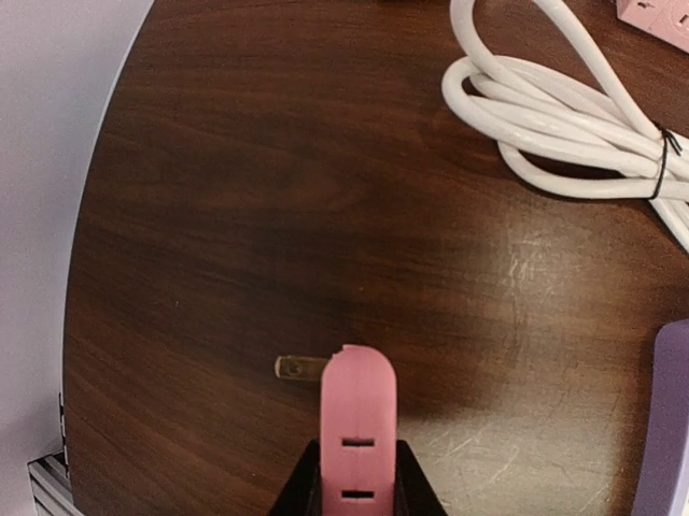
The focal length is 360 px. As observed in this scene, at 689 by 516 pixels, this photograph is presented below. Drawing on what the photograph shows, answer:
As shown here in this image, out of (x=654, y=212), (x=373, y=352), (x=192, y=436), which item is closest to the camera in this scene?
(x=373, y=352)

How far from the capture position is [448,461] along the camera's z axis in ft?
0.44

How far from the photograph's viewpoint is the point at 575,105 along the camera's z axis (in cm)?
11.5

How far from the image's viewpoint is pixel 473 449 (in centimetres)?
13.3

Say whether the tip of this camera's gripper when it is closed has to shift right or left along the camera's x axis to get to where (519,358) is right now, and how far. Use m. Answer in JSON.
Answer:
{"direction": "right", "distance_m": 0.065}

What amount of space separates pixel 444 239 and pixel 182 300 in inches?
4.89

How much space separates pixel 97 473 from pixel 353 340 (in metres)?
0.21

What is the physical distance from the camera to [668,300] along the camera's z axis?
117mm

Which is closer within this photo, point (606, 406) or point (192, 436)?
point (606, 406)

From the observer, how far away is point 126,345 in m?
0.17

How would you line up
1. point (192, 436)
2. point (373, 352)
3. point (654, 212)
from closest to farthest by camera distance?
point (373, 352), point (654, 212), point (192, 436)

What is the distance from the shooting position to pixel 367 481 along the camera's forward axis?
0.07 m

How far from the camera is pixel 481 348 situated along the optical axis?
134mm

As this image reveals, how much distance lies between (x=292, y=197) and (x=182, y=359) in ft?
0.32

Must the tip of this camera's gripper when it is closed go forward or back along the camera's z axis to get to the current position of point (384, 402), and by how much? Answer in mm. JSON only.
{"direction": "back", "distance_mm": 18}

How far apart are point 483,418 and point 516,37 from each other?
0.17 metres

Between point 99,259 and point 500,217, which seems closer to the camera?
point 500,217

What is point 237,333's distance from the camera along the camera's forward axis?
0.16m

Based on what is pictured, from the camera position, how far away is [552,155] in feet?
0.34

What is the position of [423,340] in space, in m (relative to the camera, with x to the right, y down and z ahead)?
(0.027, 0.028, 0.139)

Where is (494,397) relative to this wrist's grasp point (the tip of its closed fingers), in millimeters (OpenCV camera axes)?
(56, -1, 39)

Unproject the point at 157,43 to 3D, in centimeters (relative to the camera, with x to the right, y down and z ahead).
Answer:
(-12.3, -14.1, 17.4)

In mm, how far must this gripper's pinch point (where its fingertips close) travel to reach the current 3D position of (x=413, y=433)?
54

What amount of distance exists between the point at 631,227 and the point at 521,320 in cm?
6.4

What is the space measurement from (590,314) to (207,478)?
7.88 inches

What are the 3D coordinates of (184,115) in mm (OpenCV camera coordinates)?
(-90, -81, 166)

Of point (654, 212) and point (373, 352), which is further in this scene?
point (654, 212)
